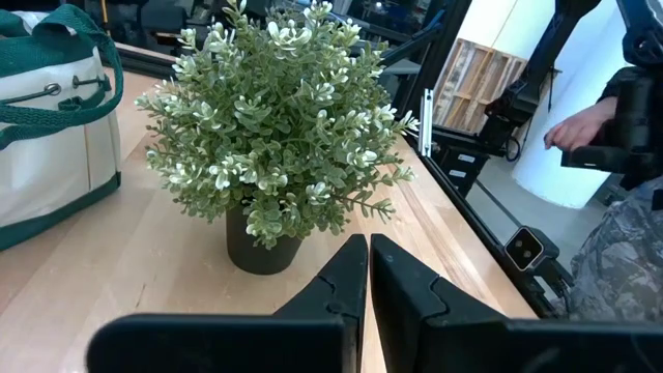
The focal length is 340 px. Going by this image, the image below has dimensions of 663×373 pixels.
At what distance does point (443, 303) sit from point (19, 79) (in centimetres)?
28.7

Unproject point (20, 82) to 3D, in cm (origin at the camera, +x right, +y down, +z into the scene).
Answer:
(-20.5, -7.0, 21.6)

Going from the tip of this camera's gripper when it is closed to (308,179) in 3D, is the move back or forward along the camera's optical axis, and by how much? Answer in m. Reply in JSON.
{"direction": "forward", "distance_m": 0.108}

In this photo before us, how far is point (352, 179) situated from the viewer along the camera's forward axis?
0.224m

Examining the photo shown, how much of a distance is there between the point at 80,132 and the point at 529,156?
136.46 inches

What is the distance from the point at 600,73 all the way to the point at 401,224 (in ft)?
9.556

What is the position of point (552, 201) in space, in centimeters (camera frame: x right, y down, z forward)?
(196.6, 10.7, 299.8)

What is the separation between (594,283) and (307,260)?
0.330 m

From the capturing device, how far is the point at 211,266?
29.8 centimetres

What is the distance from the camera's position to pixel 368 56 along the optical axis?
0.222m

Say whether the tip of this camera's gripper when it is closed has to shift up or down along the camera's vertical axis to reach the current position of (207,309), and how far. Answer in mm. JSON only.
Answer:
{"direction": "down", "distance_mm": 75}

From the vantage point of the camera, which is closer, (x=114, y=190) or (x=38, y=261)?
(x=38, y=261)

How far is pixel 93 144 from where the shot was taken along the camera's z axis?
28.3 centimetres

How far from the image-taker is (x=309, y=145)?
0.223 metres

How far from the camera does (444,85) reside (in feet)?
11.245

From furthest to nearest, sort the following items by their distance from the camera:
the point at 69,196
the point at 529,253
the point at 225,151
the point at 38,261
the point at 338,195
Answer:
the point at 529,253
the point at 69,196
the point at 38,261
the point at 338,195
the point at 225,151

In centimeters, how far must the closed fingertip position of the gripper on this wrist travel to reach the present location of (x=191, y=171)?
12.5

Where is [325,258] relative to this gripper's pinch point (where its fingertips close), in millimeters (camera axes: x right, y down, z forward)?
(-19, 53, 243)

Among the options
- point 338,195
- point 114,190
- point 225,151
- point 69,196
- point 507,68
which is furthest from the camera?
point 507,68

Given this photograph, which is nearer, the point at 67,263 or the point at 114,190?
the point at 67,263

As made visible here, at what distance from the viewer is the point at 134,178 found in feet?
1.210

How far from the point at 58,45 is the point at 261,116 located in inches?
6.27

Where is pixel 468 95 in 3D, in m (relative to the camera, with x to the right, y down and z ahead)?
(1.404, -0.982, 3.495)

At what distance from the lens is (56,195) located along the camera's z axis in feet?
0.882

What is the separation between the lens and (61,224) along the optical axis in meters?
0.287

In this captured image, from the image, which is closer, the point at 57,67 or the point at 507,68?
the point at 57,67

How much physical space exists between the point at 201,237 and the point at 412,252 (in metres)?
0.241
